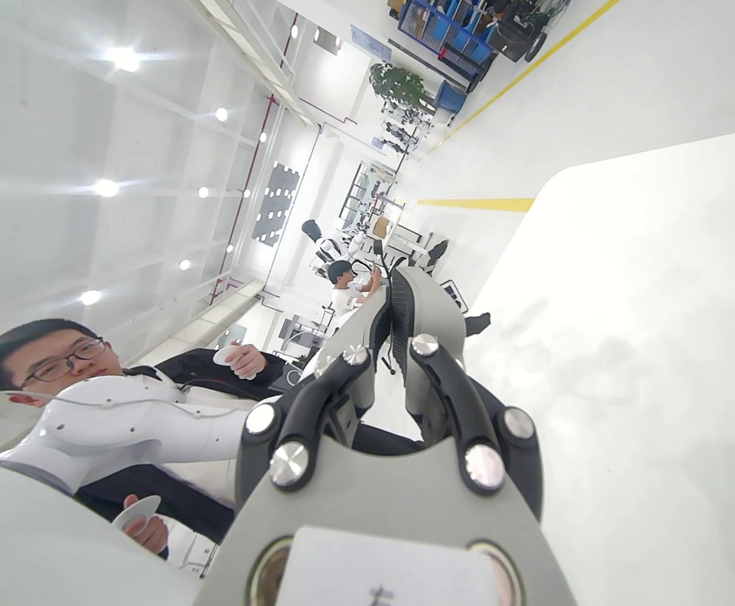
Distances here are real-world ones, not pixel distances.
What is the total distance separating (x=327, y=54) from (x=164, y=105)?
3.836 meters

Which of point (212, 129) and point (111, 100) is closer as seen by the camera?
point (111, 100)

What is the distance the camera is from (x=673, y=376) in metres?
0.236

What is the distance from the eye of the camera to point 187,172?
452.3cm

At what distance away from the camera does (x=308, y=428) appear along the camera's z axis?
65 millimetres

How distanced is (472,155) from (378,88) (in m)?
3.158

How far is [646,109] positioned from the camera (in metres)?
1.196

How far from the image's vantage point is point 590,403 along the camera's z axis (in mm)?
291

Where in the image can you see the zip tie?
[379, 249]

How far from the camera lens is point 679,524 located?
196 millimetres

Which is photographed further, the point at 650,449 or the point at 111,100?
the point at 111,100

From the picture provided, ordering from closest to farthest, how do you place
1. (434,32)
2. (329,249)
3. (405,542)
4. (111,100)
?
1. (405,542)
2. (329,249)
3. (111,100)
4. (434,32)

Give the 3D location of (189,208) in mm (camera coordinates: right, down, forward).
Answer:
(-3781, -1414, 4826)

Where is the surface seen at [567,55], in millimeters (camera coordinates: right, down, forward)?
(1439, -1847, 2069)

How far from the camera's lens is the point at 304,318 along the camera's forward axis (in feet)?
21.956

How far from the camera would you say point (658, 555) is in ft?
0.650

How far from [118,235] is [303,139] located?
13.804 feet

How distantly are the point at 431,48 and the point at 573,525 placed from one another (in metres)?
5.831
